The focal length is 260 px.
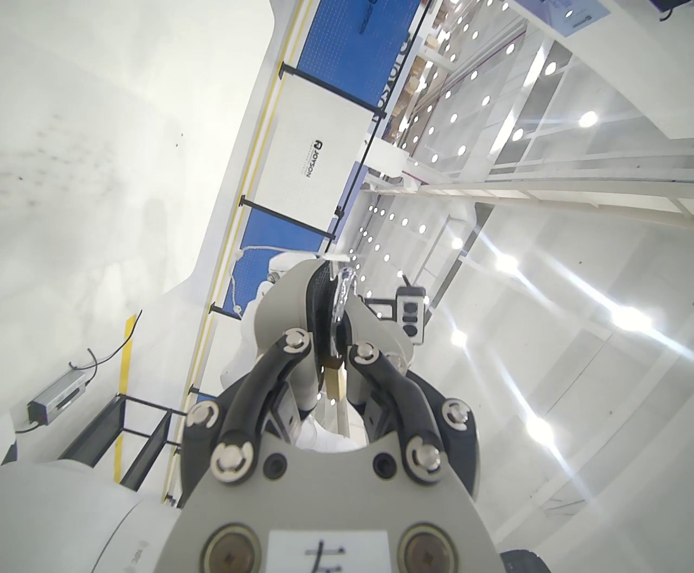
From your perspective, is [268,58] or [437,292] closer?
[268,58]

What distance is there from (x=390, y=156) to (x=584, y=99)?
4.953 metres

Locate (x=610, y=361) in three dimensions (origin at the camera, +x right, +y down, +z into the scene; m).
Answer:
(5.423, 1.466, 4.754)

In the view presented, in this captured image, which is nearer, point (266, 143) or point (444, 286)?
point (266, 143)

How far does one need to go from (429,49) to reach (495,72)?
7.637ft

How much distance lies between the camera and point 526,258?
668.9 centimetres

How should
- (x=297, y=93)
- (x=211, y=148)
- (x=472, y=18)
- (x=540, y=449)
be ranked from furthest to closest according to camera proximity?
(x=472, y=18) → (x=540, y=449) → (x=297, y=93) → (x=211, y=148)

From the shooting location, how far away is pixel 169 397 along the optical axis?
3.540 metres

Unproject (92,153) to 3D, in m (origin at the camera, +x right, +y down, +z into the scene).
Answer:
(-0.238, -0.130, 0.234)

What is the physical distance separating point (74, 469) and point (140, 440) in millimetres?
3237

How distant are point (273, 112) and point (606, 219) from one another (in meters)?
6.808

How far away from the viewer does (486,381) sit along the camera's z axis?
696.8 cm

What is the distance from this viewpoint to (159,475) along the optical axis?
4251 millimetres

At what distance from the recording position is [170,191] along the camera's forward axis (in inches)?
15.85

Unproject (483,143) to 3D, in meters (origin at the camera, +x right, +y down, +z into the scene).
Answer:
(4.205, -4.124, 7.199)

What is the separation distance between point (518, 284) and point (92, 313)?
27.043ft

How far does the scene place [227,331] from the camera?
407.5cm

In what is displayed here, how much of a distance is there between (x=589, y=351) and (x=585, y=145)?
4.443 m

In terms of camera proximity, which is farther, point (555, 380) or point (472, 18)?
point (472, 18)

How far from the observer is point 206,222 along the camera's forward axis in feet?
2.016

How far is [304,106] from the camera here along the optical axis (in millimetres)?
2672

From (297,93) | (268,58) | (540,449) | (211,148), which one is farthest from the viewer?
(540,449)

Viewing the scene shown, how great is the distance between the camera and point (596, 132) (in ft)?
16.401
